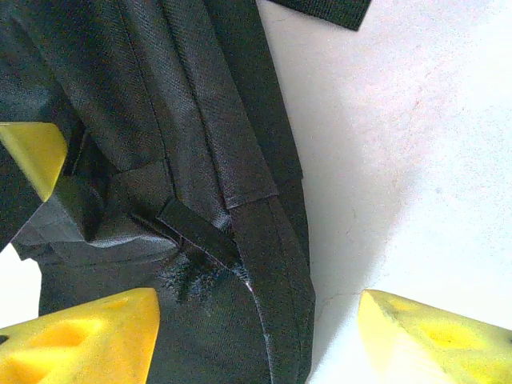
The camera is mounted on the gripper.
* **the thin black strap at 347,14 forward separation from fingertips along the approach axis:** 10.6 centimetres
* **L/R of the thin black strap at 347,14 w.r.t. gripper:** Right
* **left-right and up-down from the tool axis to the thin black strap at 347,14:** Right by 4.3 centimetres and up by 8.2 centimetres
